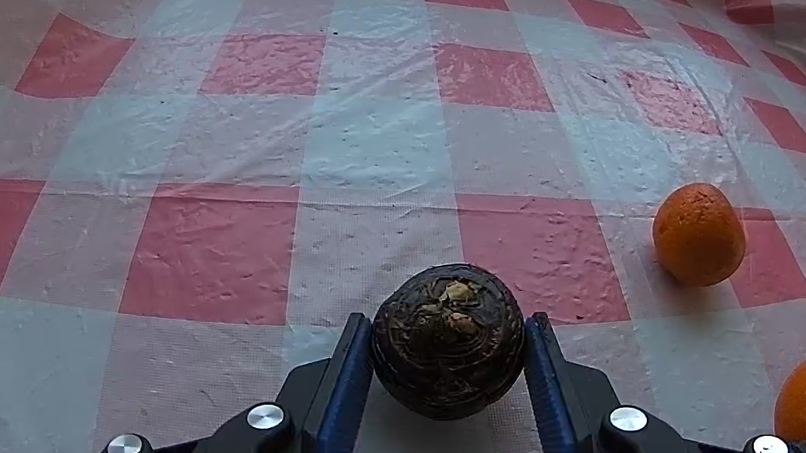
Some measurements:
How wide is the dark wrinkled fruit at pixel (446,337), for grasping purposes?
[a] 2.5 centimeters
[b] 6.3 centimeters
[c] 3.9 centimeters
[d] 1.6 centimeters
[c] 3.9 centimeters
